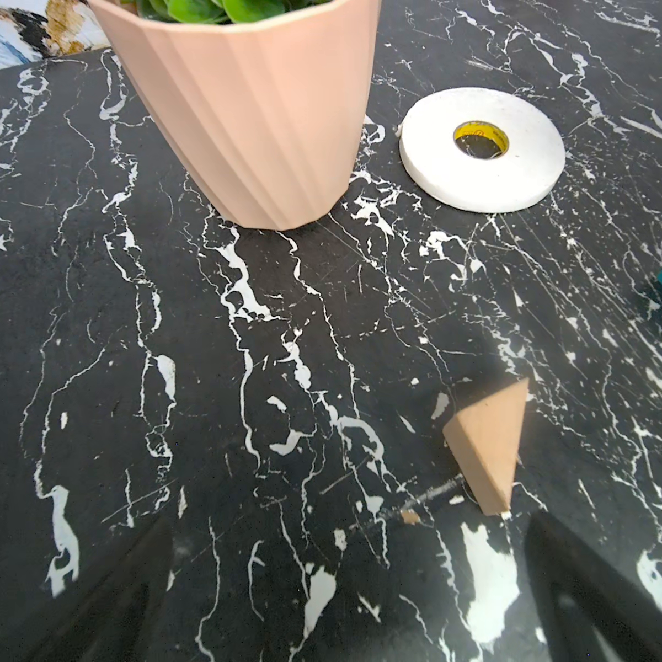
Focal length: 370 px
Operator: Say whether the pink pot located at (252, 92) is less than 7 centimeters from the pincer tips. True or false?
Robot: False
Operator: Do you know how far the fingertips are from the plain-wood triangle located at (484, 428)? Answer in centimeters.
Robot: 8.8 centimeters
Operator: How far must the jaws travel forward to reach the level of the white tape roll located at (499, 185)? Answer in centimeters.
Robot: 20.4 centimeters
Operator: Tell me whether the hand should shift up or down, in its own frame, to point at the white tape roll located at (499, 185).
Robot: Up
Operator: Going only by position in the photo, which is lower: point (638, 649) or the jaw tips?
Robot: Point (638, 649)
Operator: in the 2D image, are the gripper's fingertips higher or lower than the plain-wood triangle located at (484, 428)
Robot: Lower
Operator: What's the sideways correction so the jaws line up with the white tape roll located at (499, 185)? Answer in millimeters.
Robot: Right: 102 millimeters
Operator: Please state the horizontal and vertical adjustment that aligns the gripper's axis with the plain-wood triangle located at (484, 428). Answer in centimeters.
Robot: Right: 5.8 centimeters and down: 2.3 centimeters
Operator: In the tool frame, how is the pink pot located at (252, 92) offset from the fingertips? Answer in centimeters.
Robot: Left: 4.1 centimeters, up: 9.8 centimeters and forward: 11.7 centimeters
